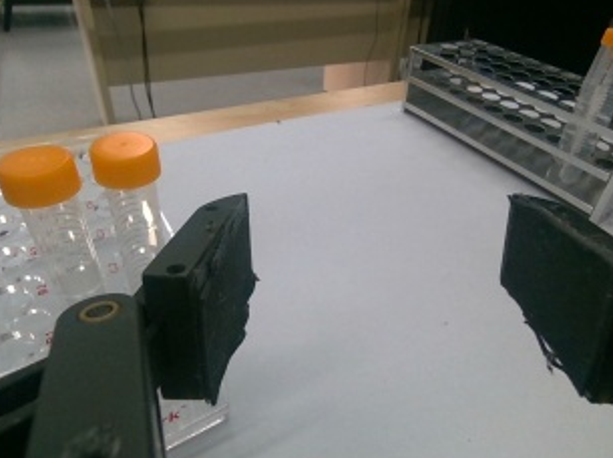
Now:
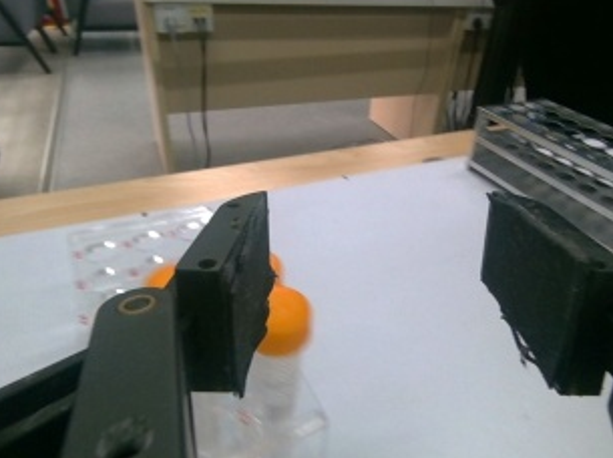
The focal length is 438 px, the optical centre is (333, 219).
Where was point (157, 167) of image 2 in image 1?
hidden
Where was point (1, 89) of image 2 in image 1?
out of view
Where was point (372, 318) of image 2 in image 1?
[299, 246]
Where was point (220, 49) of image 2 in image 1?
[159, 15]
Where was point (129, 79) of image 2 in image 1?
[68, 55]
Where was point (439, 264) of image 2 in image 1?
[369, 196]
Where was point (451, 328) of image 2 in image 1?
[378, 251]
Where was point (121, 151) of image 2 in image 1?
[63, 130]
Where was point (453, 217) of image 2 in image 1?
[386, 155]
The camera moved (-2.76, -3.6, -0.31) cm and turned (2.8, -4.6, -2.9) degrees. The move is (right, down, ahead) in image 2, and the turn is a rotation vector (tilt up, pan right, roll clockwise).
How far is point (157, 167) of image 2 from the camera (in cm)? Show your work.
In image 1: hidden, so can't triangulate
Depth ≈ 185.3 cm
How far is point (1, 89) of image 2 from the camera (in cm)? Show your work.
In image 1: out of view, so can't triangulate
Depth ≈ 251.0 cm
